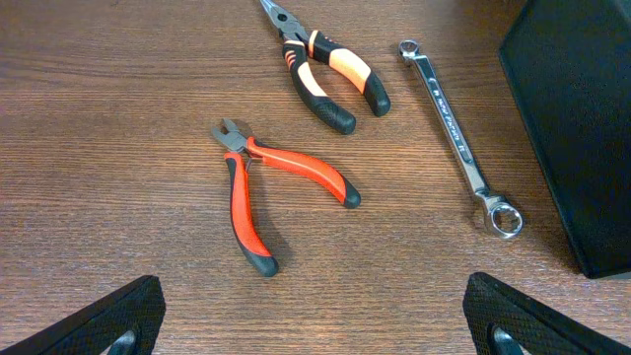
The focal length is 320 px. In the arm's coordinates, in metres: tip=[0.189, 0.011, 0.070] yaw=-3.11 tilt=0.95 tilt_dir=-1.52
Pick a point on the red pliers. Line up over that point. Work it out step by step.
Red pliers: at (301, 164)
Spot straight below the gripper: (316, 316)
Gap right in the picture ≈ -0.010 m
Gap up in the picture ≈ 0.086 m
Picture right, in the arm's axes = (cos(yaw), sin(yaw)) = (cos(-3.11), sin(-3.11)) = (-1.000, -0.032)
Picture up, in the arm's axes = (-sin(yaw), cos(yaw)) = (0.032, -1.000)
Move = gap right × picture right + gap up × picture up = -0.010 × (-1.000, -0.032) + 0.086 × (0.032, -1.000) = (0.013, -0.086) m
New position = tip + move = (0.189, 0.011) + (0.013, -0.086) = (0.202, -0.075) m
Length of the move = √(0.013² + (-0.086)²) = 0.087 m
Lined up before the move (within 0.02 m)? 0.087 ≥ 0.02, so no
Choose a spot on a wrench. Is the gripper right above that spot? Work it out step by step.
Wrench: at (498, 208)
Spot straight below the gripper: (316, 316)
Gap right in the picture ≈ 0.107 m
Gap up in the picture ≈ 0.059 m
Picture right, in the arm's axes = (cos(yaw), sin(yaw)) = (cos(-3.11), sin(-3.11)) = (-1.000, -0.032)
Picture up, in the arm's axes = (-sin(yaw), cos(yaw)) = (0.032, -1.000)
Move = gap right × picture right + gap up × picture up = 0.107 × (-1.000, -0.032) + 0.059 × (0.032, -1.000) = (-0.105, -0.062) m
New position = tip + move = (0.189, 0.011) + (-0.105, -0.062) = (0.084, -0.051) m
Length of the move = √((-0.105)² + (-0.062)²) = 0.122 m
Lined up (within 0.02 m)? 0.122 ≥ 0.02, so no
